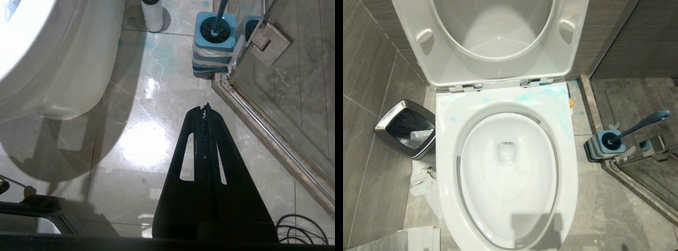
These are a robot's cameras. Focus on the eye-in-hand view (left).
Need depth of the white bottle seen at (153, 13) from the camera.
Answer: About 65.2 cm
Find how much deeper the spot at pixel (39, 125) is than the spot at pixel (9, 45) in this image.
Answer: About 41.3 cm
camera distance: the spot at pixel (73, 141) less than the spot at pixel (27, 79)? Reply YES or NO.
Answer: NO
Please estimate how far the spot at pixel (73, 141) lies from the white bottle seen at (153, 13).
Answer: About 43.6 cm
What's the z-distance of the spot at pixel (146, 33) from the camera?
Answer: About 72.8 cm
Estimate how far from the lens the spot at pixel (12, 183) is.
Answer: About 62.8 cm
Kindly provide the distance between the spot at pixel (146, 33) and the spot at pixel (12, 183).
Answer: About 58.7 cm
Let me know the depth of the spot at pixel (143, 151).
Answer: About 63.6 cm
